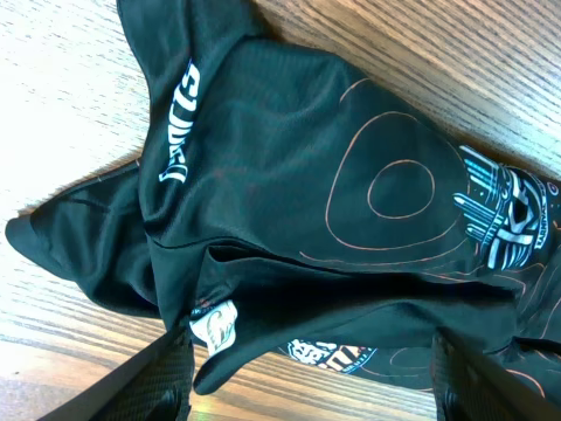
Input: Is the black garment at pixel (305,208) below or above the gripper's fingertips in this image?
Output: Above
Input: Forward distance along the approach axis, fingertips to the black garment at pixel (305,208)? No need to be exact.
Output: About 0.07 m
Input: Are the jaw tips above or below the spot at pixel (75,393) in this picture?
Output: Above
